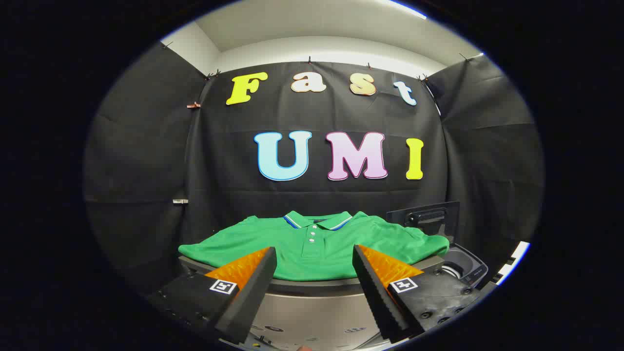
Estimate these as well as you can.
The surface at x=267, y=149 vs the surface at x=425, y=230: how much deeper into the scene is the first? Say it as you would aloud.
Forty-two centimetres
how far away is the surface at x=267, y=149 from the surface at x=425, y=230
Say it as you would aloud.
Eighty-eight centimetres
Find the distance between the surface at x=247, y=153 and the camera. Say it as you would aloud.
Eighty-six centimetres
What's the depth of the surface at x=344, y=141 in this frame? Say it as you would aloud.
Eighty-eight centimetres
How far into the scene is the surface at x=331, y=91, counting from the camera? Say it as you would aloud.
Eighty-seven centimetres
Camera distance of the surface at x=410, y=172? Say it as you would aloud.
Eighty-nine centimetres
